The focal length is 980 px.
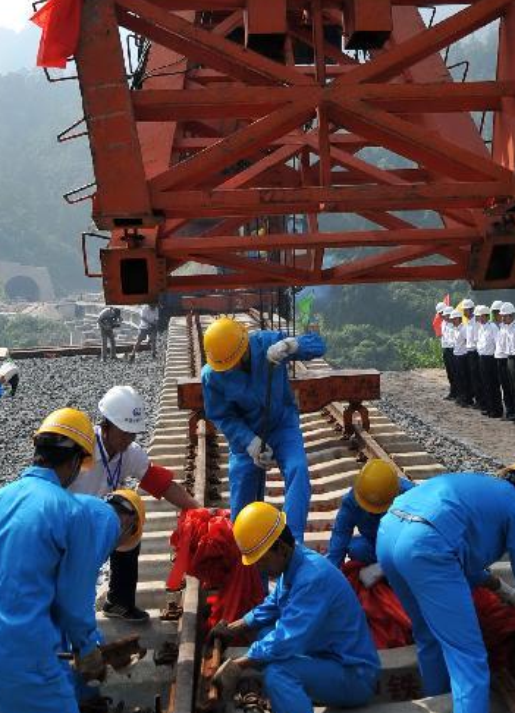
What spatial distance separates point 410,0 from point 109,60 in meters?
1.57

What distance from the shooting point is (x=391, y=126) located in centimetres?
470

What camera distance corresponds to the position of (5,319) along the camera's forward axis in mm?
74959

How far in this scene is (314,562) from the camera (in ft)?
12.4

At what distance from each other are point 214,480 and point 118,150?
10.1ft

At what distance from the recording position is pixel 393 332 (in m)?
60.0

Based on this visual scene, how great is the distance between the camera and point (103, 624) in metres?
4.55

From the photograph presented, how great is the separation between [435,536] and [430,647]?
1.85ft

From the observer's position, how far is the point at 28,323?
6919 centimetres

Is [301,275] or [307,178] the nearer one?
[301,275]

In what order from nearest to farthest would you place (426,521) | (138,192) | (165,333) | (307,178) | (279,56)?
(426,521), (138,192), (279,56), (307,178), (165,333)

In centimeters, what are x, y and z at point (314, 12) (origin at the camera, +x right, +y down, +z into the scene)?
(28, -170, 475)

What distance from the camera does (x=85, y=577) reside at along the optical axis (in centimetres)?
320

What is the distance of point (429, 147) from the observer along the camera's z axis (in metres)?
4.77

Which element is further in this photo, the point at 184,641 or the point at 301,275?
the point at 301,275

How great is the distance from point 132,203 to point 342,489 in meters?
2.88

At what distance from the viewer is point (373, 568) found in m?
4.54

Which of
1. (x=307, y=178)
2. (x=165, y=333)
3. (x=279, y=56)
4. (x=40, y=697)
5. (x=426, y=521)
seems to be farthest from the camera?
(x=165, y=333)

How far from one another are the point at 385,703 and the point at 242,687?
581mm

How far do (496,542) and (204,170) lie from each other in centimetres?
223

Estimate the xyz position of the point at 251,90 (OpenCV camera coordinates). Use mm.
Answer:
(-29, -1308, 4774)

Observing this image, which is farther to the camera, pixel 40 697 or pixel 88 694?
pixel 88 694

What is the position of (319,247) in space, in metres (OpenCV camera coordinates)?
(0.35, -0.61, 5.48)
